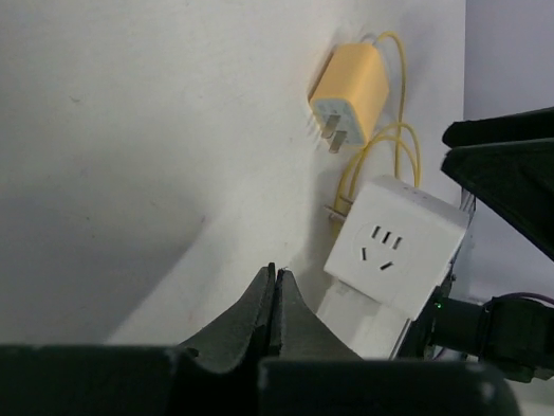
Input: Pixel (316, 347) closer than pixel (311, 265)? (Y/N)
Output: Y
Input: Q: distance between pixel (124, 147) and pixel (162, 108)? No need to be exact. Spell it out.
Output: two centimetres
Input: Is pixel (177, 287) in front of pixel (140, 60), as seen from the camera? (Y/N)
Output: N
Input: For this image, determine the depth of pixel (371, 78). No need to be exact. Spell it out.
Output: twenty-three centimetres
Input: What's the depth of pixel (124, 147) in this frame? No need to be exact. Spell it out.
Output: fourteen centimetres
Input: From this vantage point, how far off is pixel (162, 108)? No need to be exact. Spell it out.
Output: fifteen centimetres
